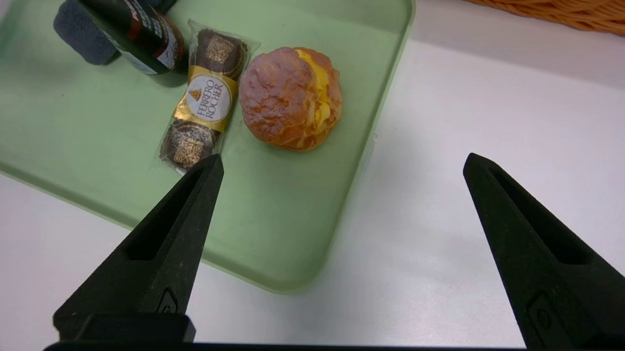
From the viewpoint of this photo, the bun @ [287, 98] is 205 mm away.
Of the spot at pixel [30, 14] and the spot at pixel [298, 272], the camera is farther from the spot at pixel [30, 14].
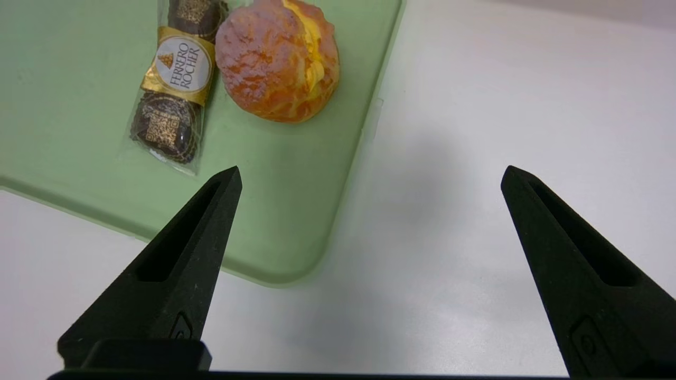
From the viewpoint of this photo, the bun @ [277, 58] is 188 mm away.
